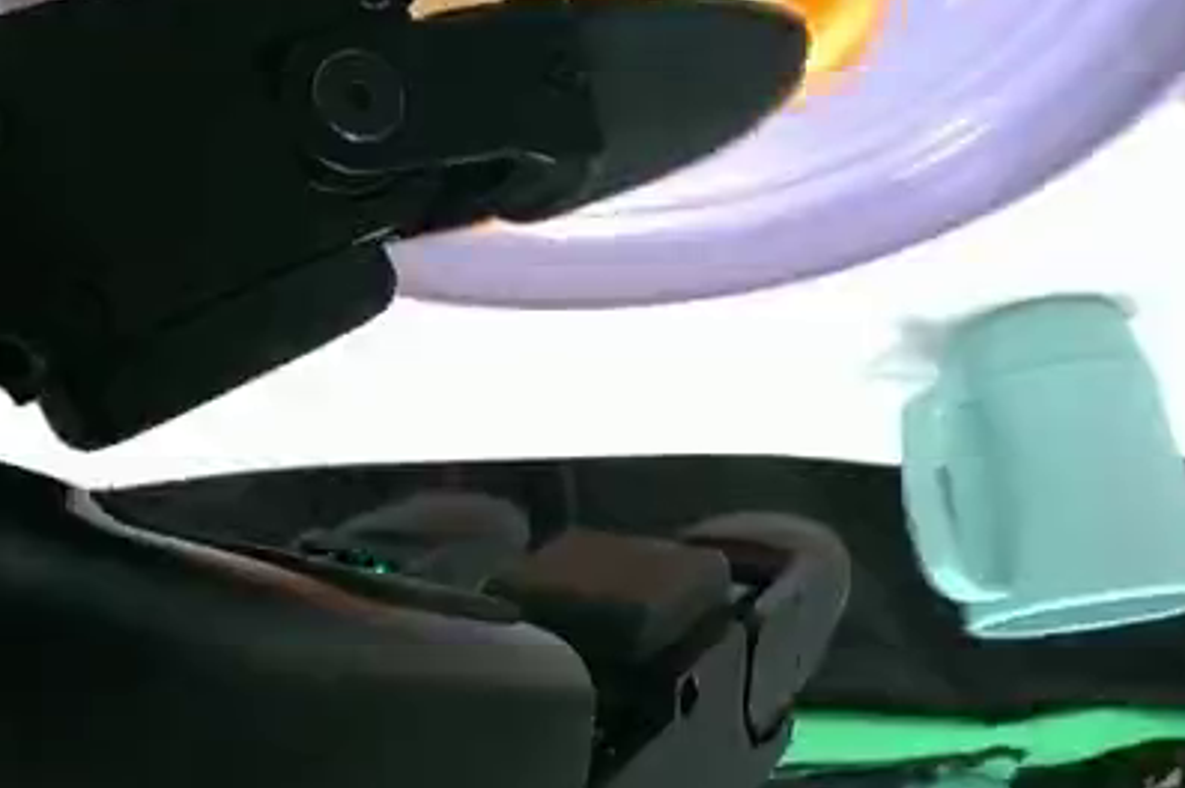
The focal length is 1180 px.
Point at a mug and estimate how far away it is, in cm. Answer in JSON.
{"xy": [1055, 514], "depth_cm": 34.2}
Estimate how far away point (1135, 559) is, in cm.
33.6
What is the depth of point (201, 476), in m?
0.459
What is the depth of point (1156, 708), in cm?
80.6
